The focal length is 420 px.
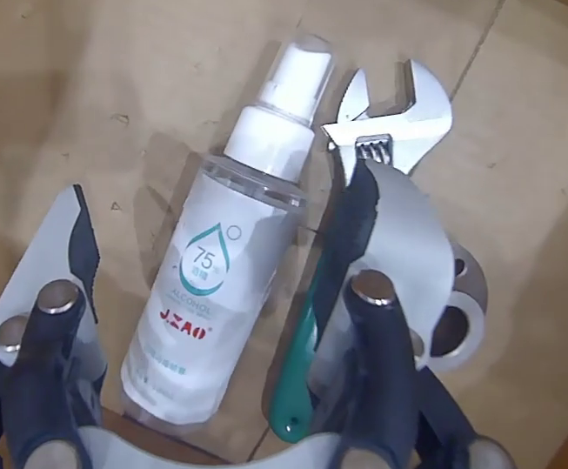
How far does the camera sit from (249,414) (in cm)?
18.4

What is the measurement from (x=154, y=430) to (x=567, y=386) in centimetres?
17.5

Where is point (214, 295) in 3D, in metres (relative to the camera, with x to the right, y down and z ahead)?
(-0.022, 0.019, 0.132)

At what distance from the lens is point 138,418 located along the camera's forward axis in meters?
0.181

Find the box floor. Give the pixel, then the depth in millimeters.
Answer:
[93,35], 143 millimeters

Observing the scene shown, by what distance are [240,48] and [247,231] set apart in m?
0.070

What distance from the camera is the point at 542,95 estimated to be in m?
0.157

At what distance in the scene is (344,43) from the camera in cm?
14.8

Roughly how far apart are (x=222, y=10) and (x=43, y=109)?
0.261 feet

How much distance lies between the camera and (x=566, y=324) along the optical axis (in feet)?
0.598

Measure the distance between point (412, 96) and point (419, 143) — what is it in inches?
0.67

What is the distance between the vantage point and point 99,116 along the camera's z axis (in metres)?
0.151

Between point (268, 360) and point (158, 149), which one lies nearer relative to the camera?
point (158, 149)

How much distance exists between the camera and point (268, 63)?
0.149 meters

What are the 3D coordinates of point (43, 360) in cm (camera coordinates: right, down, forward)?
(-4.3, 2.3, 7.2)

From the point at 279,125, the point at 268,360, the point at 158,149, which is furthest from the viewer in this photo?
the point at 268,360

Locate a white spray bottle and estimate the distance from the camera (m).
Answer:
[222, 259], 0.129 m

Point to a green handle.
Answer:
(300, 370)

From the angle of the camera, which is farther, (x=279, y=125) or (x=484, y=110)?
(x=484, y=110)

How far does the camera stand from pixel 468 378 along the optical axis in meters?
0.187

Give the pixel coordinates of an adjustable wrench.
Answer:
(392, 117)
